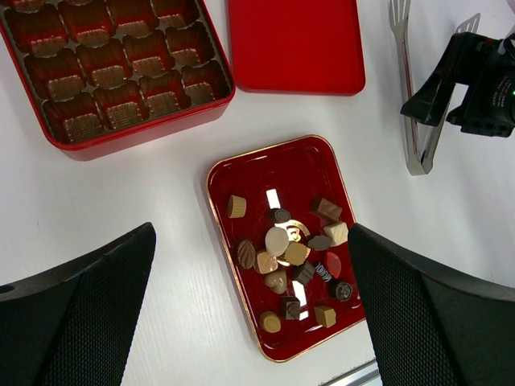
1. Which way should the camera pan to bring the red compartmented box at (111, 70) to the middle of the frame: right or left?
left
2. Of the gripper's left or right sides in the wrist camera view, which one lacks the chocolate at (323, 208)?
left
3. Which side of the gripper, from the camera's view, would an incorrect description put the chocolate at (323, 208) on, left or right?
left
